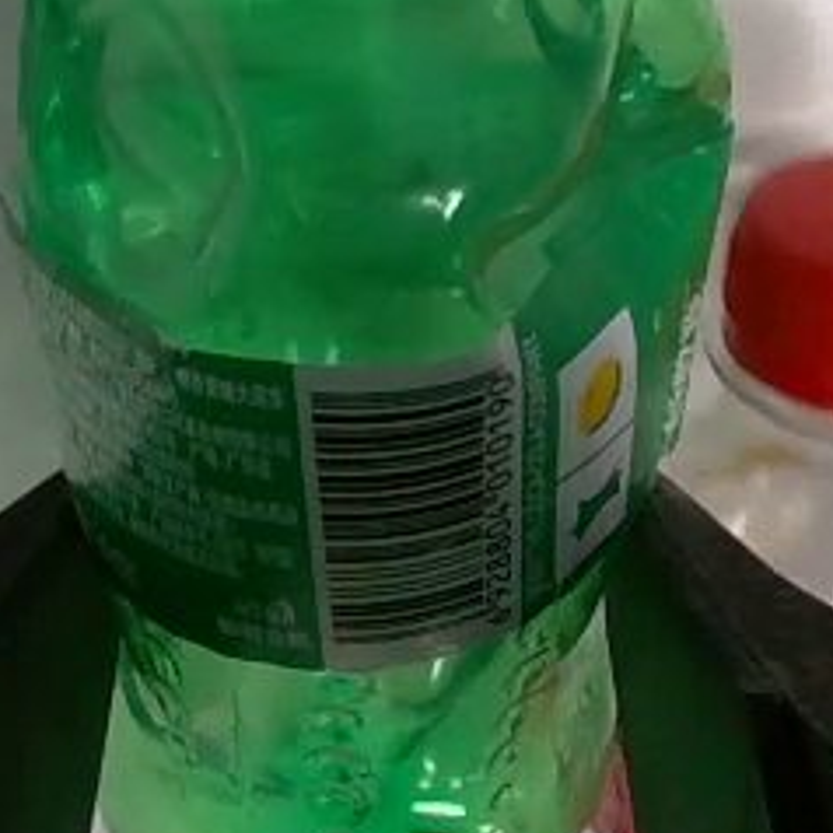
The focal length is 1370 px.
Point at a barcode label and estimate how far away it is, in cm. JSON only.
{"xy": [414, 449], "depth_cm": 10.0}
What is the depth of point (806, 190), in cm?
15.3
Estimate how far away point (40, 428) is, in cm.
18.1
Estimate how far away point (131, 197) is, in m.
0.100
